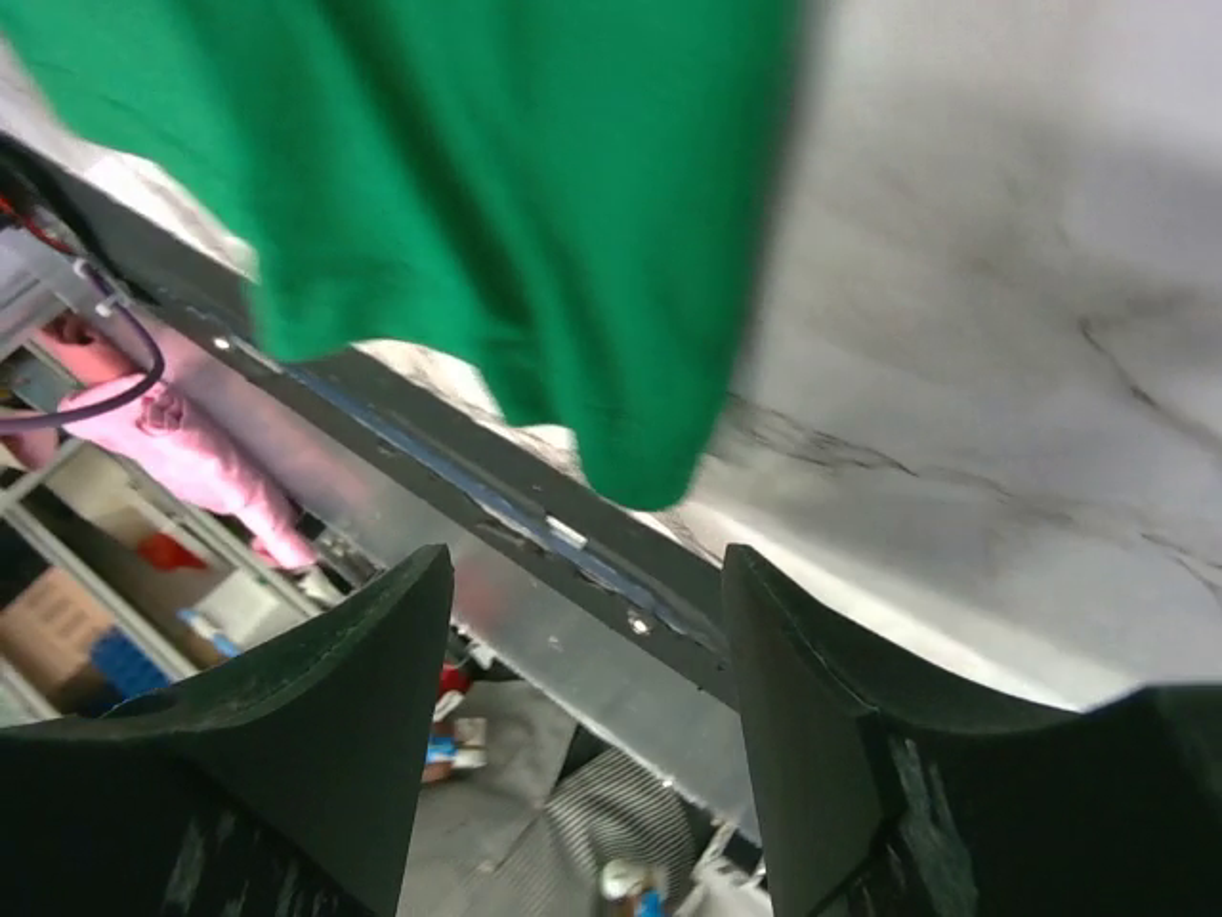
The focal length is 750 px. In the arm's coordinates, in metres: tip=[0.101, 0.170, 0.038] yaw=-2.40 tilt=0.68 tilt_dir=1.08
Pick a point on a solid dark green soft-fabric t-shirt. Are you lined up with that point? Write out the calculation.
Solid dark green soft-fabric t-shirt: pixel (516, 186)
Going straight down, the gripper lands at: (670, 456)
Gap right in the picture ≈ -0.025 m
Gap up in the picture ≈ 0.066 m
Picture right, in the arm's axes = (cos(yaw), sin(yaw)) = (cos(-2.40), sin(-2.40)) = (-0.737, -0.675)
Picture up, in the arm's axes = (-sin(yaw), cos(yaw)) = (0.675, -0.737)
Move = gap right × picture right + gap up × picture up = -0.025 × (-0.737, -0.675) + 0.066 × (0.675, -0.737) = (0.063, -0.032) m
Goal = tip + move = (0.101, 0.170) + (0.063, -0.032) = (0.164, 0.138) m
Length of the move = √(0.063² + (-0.032)²) = 0.071 m
Lined up (within 0.02 m)? 0.071 ≥ 0.02, so no
